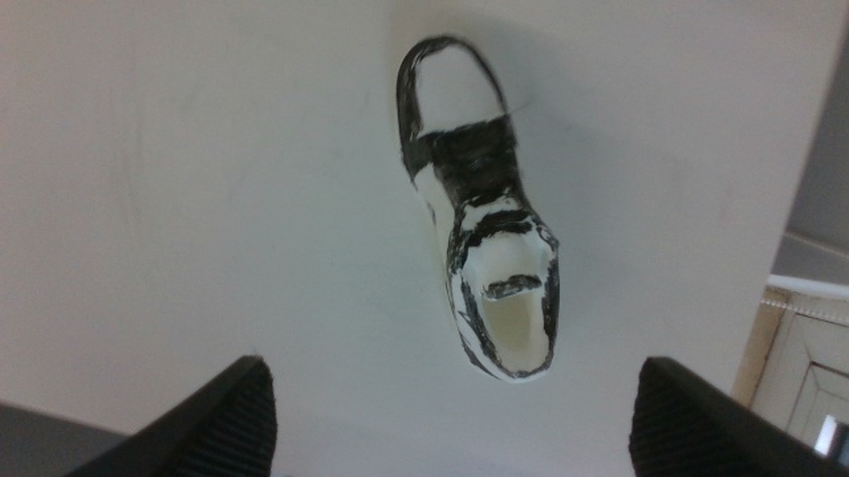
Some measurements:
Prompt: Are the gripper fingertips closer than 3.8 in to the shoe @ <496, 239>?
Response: no

